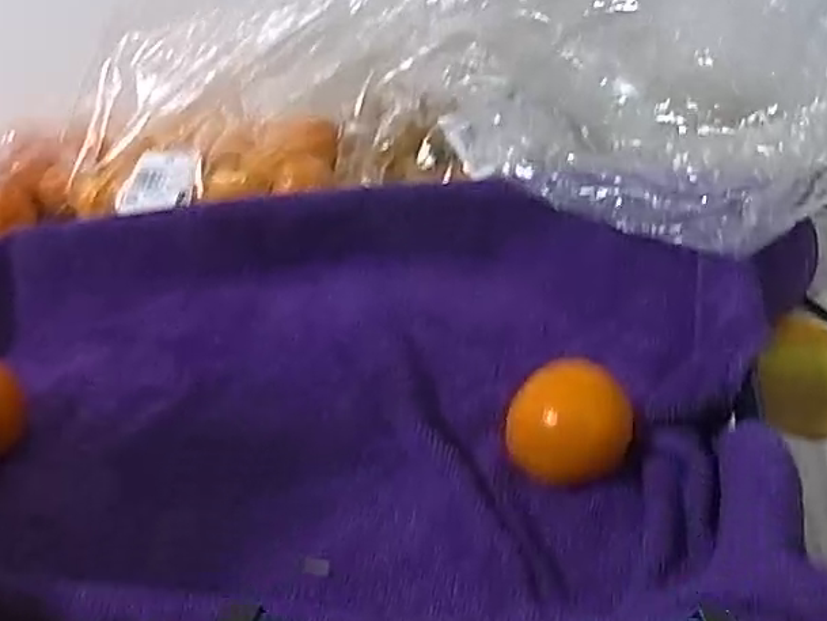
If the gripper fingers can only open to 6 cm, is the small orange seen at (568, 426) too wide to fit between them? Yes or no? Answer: no
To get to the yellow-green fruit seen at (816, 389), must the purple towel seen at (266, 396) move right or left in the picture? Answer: right
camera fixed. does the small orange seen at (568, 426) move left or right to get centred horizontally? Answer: left
